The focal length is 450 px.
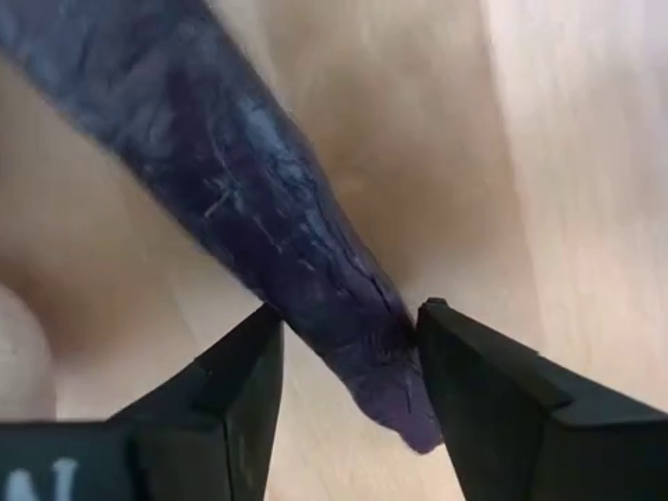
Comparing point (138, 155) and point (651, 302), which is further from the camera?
point (651, 302)

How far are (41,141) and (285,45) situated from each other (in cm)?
6.1

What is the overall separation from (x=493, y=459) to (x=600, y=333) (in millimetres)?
76

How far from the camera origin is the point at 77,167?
0.104 metres

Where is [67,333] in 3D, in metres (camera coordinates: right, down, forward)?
(-0.072, 0.022, 0.118)

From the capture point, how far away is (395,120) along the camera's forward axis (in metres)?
0.106

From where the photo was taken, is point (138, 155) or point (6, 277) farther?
point (6, 277)

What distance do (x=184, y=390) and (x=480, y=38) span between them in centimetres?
9.4

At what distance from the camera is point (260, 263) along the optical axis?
9.3cm

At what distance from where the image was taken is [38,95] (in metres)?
0.098

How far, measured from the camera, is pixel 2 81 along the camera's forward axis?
9.6cm

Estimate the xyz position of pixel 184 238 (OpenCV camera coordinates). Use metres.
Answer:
(-0.038, -0.003, 0.112)

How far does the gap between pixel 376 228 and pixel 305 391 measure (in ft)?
0.173

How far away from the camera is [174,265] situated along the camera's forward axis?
0.114 metres

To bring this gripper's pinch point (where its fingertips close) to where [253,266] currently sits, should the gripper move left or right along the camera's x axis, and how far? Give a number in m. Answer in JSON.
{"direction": "left", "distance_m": 0.022}

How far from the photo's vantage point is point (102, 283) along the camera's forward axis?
4.49 inches

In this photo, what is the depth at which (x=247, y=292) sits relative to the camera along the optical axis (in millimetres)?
119

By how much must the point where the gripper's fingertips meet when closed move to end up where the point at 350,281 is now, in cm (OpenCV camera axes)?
(-0.2, -1.2, -1.3)

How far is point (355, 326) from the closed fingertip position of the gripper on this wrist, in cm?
0.9

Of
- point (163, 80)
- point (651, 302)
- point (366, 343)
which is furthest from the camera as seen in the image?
point (651, 302)

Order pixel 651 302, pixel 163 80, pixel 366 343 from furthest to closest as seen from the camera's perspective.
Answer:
pixel 651 302, pixel 366 343, pixel 163 80

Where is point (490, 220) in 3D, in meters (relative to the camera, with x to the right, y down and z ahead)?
(0.039, -0.008, 0.116)

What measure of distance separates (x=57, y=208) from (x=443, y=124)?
95 millimetres

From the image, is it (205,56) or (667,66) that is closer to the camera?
(205,56)

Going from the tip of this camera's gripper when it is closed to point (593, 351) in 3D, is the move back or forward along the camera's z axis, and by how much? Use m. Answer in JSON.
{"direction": "forward", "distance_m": 0.023}

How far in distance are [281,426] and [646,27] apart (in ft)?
0.449

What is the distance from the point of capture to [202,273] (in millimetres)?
115
